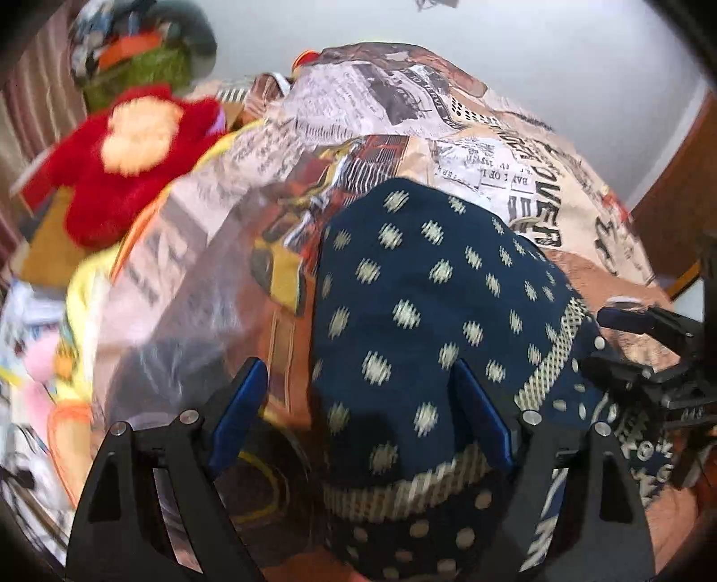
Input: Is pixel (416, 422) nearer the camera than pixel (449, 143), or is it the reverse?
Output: pixel (416, 422)
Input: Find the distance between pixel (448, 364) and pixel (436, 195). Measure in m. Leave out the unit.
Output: 0.085
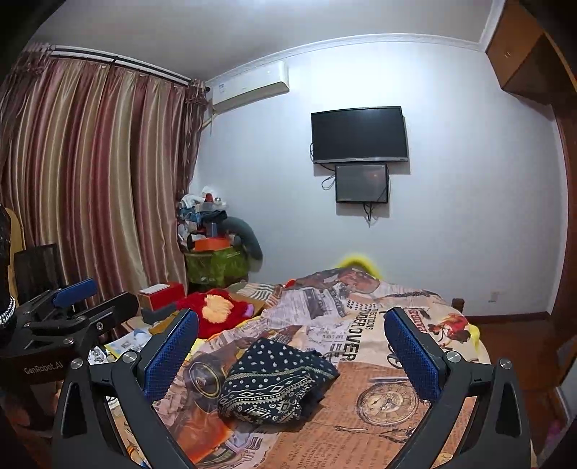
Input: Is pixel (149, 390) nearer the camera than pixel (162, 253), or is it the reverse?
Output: pixel (149, 390)
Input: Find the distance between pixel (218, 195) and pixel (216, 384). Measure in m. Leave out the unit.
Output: 1.989
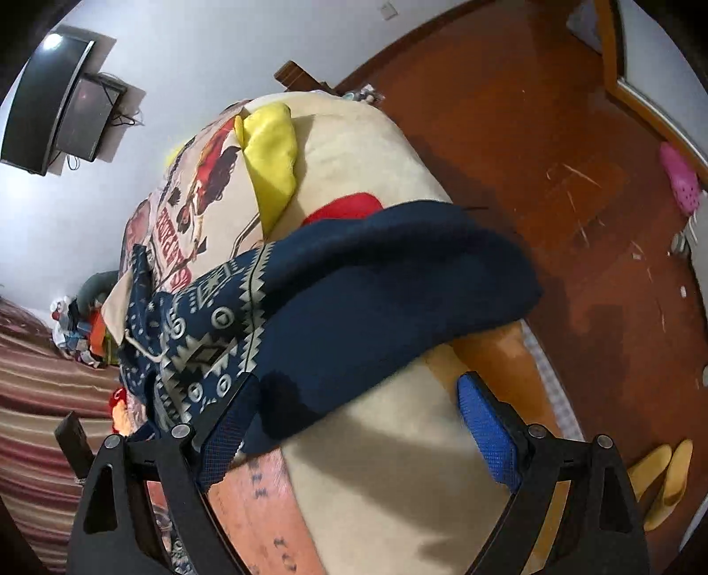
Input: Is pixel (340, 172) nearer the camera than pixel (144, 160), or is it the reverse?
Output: pixel (340, 172)
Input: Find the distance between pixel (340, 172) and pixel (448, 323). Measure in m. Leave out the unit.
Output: 0.195
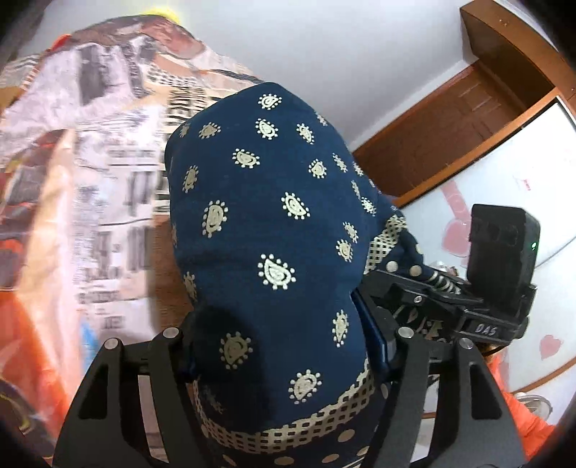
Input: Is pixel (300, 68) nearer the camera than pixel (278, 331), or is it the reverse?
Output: pixel (278, 331)
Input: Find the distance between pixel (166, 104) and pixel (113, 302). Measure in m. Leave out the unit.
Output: 0.307
